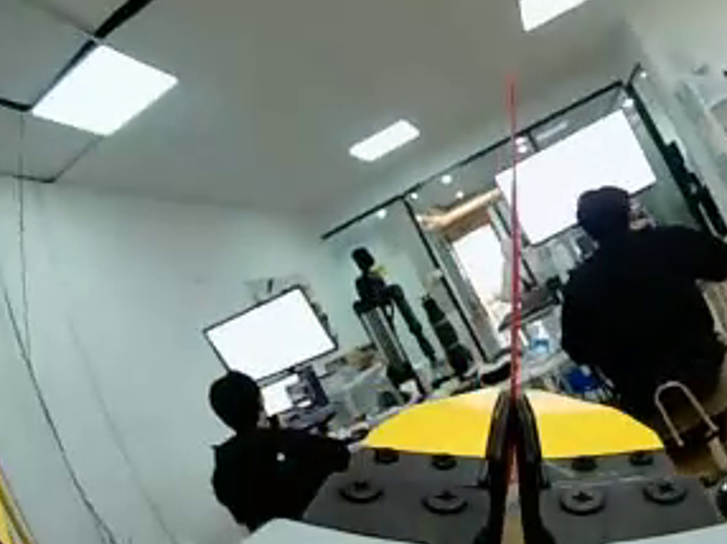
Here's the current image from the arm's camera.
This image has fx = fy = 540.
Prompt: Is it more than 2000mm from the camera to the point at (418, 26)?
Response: Yes

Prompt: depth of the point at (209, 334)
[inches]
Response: 105.7

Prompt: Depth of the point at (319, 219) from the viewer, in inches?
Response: 253.1

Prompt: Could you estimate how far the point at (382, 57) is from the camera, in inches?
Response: 128.6

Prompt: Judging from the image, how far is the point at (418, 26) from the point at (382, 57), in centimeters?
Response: 34.0

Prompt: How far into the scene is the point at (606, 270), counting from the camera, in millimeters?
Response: 1523

